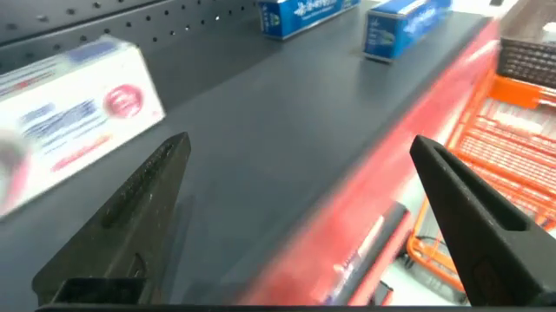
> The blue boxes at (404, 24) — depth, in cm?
about 27.4cm
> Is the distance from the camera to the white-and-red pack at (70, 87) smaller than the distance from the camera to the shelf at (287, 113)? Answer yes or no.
yes
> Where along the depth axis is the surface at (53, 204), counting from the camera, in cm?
about 17.5cm
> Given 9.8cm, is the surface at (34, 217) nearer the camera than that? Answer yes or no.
no
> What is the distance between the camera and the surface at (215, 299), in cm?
about 13.0cm
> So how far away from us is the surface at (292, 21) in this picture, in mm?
about 343mm
